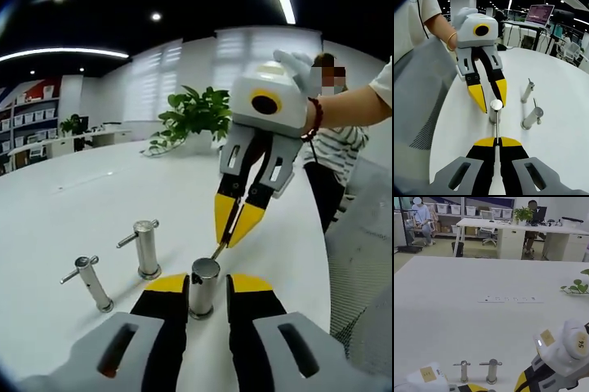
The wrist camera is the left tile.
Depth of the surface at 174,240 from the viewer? 24.1 cm
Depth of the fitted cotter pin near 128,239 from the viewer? 14.1 cm
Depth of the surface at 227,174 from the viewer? 16.9 cm
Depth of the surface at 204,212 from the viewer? 32.1 cm
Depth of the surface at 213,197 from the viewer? 38.9 cm
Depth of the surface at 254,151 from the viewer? 17.8 cm
